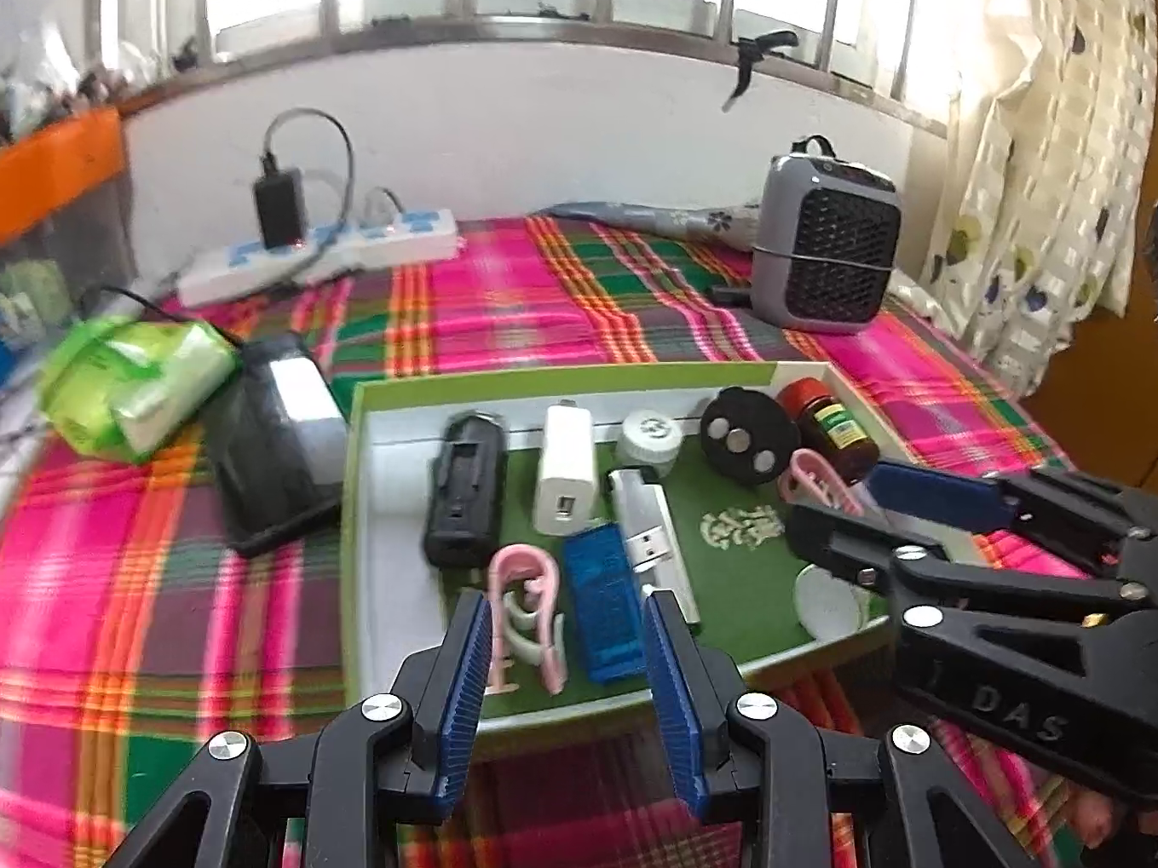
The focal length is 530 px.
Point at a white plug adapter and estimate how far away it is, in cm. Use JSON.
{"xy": [565, 468], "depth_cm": 18.3}
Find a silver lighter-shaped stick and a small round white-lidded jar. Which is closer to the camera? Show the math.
Silver lighter-shaped stick: pixel (650, 523), depth ≈ 20.0 cm
Small round white-lidded jar: pixel (652, 442), depth ≈ 22.0 cm
Depths: 20.0 < 22.0
Closer: silver lighter-shaped stick
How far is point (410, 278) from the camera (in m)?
0.38
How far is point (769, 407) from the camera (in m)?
0.23
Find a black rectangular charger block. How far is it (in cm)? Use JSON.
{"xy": [464, 489], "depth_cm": 18.8}
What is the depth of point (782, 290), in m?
0.33
